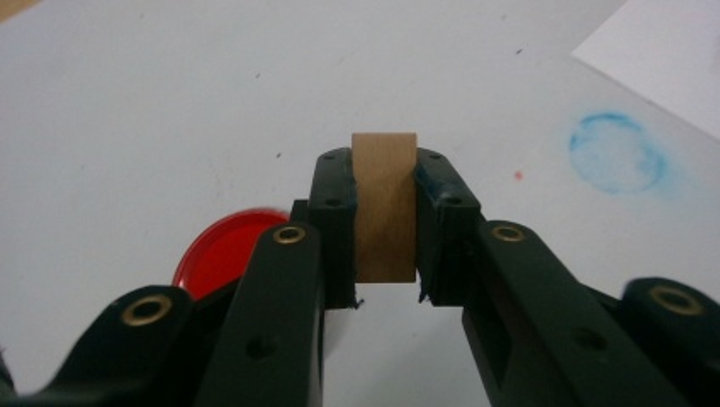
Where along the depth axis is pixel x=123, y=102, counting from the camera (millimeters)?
Somewhere near 242 mm.
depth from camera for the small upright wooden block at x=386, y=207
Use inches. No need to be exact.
Its depth is about 4 in.
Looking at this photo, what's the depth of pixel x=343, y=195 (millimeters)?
The depth is 84 mm.
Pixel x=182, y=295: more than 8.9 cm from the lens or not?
No
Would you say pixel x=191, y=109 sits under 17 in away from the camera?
Yes
